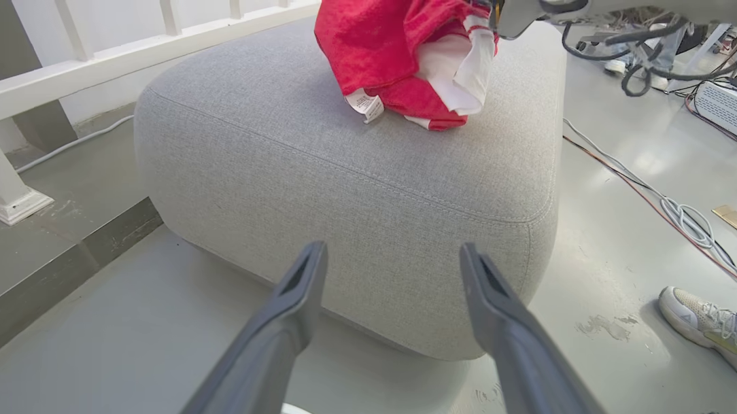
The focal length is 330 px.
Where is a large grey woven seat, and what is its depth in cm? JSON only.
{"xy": [355, 191], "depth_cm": 33.0}
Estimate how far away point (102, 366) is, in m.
0.449
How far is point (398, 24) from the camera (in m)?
0.321
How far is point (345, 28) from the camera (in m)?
0.308
